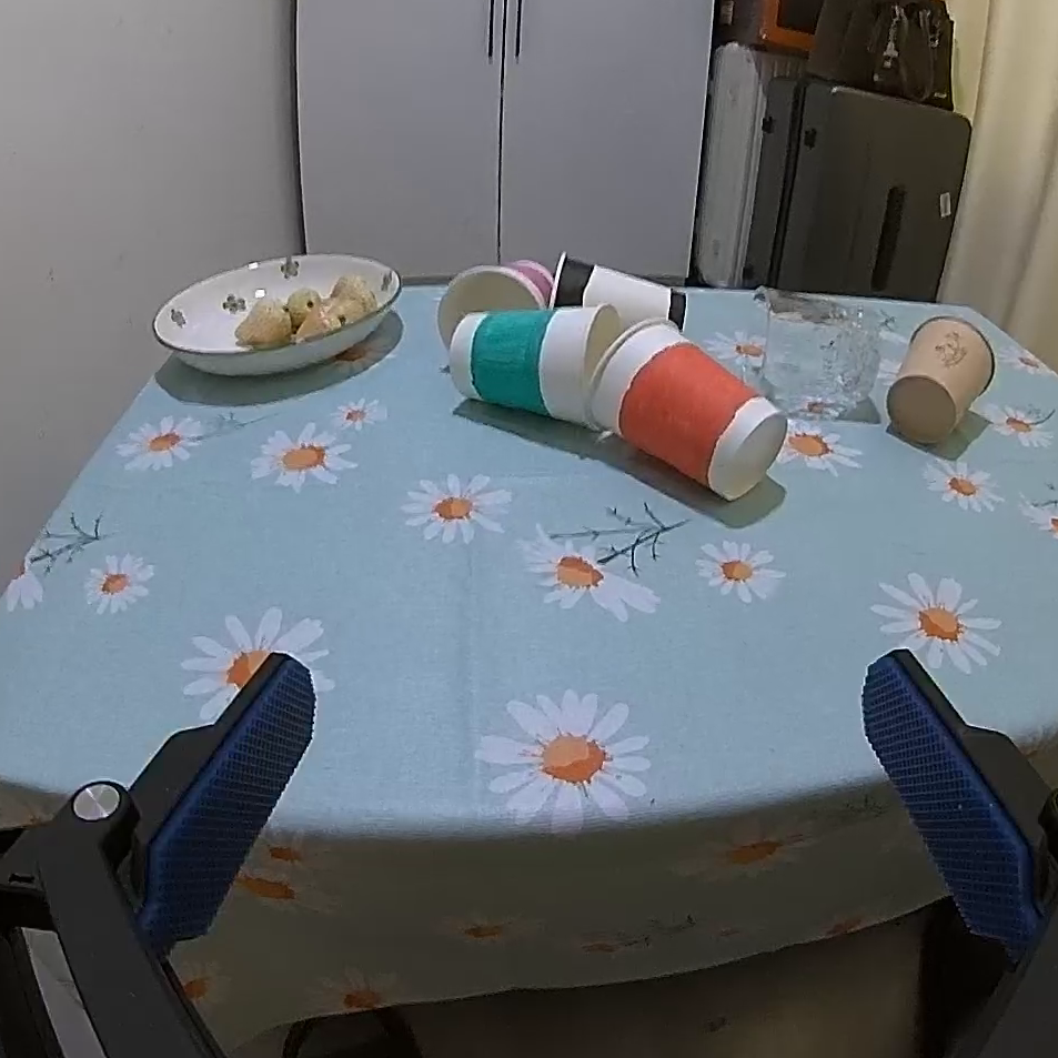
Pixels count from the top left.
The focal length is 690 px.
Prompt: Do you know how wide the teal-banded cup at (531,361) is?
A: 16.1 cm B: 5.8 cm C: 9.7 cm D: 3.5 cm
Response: B

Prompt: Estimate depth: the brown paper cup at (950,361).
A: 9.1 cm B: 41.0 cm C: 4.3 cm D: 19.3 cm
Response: B

